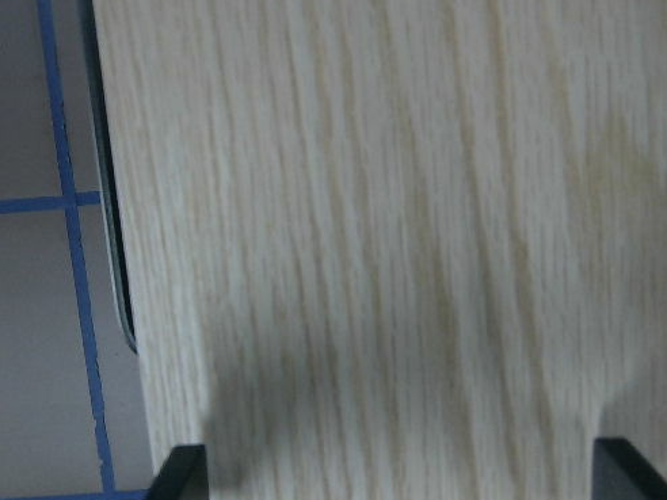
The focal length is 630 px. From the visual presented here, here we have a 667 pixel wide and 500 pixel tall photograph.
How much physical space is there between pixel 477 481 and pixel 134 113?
0.123m

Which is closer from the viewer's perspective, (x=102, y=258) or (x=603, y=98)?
(x=603, y=98)

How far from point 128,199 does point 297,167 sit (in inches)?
1.69

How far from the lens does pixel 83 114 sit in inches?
18.42

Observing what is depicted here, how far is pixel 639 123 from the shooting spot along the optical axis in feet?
0.467

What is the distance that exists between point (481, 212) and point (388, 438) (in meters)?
0.060

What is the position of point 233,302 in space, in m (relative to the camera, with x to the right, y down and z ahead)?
(-0.024, 0.013, 0.155)

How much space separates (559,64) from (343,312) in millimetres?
77

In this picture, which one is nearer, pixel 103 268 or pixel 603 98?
pixel 603 98

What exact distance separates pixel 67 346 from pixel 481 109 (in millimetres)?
435

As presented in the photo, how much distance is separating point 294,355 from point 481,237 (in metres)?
0.054

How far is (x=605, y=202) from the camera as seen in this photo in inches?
5.72

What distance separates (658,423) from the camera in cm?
15.1

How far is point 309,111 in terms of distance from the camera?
0.489ft

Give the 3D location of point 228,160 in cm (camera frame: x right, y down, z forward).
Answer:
(-2.5, -2.2, 15.2)

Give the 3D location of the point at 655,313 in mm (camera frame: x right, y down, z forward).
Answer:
(76, 15, 147)

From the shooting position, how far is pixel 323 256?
0.500 feet

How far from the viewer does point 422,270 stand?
15.1 centimetres

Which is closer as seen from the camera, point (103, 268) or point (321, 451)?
point (321, 451)

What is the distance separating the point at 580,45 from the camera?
5.58 inches

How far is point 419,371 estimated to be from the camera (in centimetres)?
15.4
